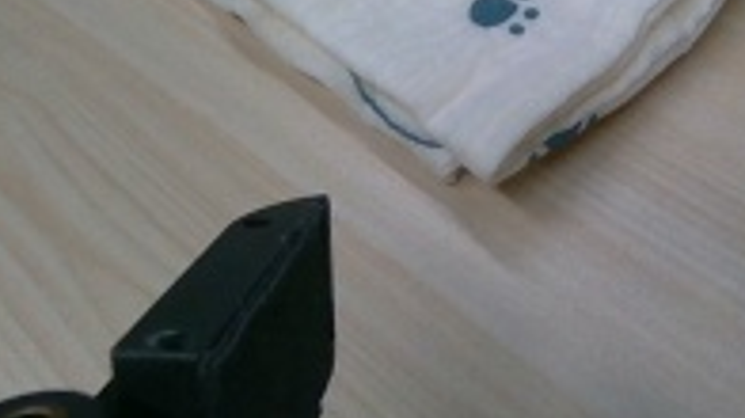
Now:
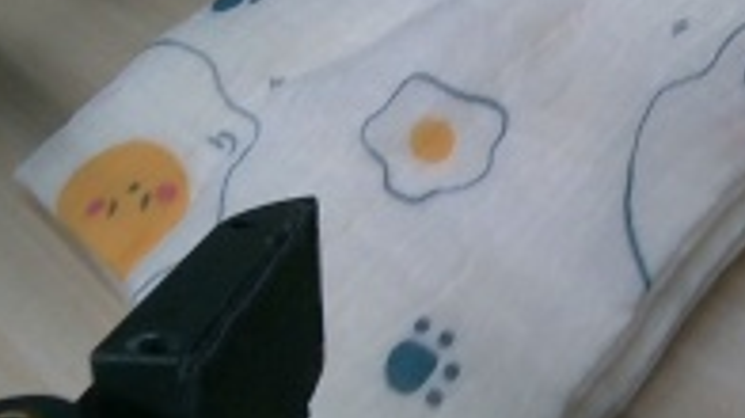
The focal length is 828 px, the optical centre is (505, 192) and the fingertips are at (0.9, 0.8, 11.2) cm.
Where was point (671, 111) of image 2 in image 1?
out of view
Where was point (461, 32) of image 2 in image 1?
out of view
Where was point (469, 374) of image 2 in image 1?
[547, 15]
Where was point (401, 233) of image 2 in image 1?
out of view
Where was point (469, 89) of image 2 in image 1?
out of view
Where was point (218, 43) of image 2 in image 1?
out of view
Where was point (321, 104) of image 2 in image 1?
out of view
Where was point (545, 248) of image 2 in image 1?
out of view
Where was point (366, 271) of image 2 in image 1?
out of view
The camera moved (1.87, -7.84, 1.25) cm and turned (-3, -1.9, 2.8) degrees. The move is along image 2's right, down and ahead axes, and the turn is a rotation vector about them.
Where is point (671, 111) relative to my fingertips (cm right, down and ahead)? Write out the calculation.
Match in image 1: out of view, so can't triangulate
Depth by eye ≈ 15.7 cm
Right of the camera = (x - centre x) · depth / focal length = (671 - 505) · 15.7 / 828 = 3.1 cm
Down from the camera = (y - centre y) · depth / focal length = (111 - 192) · 15.7 / 828 = -1.5 cm
From the fingertips = (right, down, depth) - fingertips = (3.1, -1.5, 15.7) - (0.9, 0.8, 11.2) = (2.2, -2.3, 4.5) cm
Would closing now pinch that exact spot? no
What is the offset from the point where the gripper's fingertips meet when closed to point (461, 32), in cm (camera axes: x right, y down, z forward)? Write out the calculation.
Match in image 1: out of view, so can't triangulate
Depth by eye ≈ 17.8 cm
Right of the camera = (x - centre x) · depth / focal length = (461 - 505) · 17.8 / 828 = -0.9 cm
Down from the camera = (y - centre y) · depth / focal length = (32 - 192) · 17.8 / 828 = -3.4 cm
From the fingertips = (right, down, depth) - fingertips = (-0.9, -3.4, 17.8) - (0.9, 0.8, 11.2) = (-1.8, -4.2, 6.6) cm
Would closing now pinch that exact spot? no
